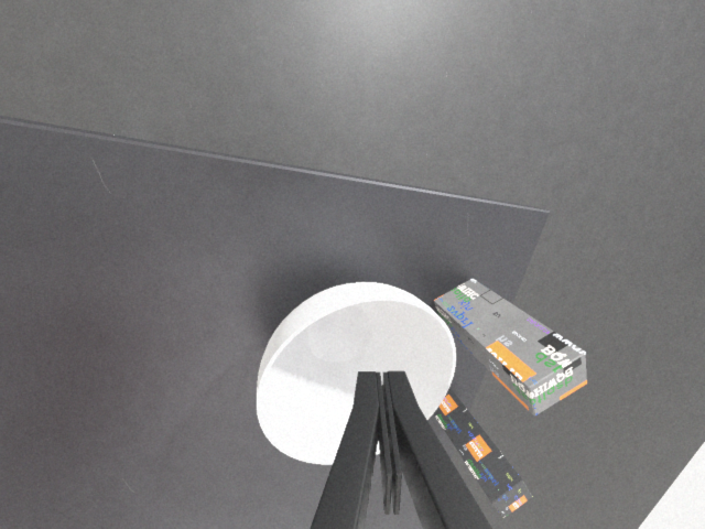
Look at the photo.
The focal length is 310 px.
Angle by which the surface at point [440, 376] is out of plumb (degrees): 3 degrees
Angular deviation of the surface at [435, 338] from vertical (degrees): 11 degrees
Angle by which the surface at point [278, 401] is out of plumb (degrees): 24 degrees
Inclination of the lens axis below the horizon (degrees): 62 degrees
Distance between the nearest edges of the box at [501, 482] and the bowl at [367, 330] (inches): 3.5 inches
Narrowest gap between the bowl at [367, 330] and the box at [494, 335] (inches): 0.9 inches
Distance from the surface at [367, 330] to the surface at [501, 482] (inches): 7.3 inches
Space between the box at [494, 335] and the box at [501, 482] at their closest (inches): 4.0 inches
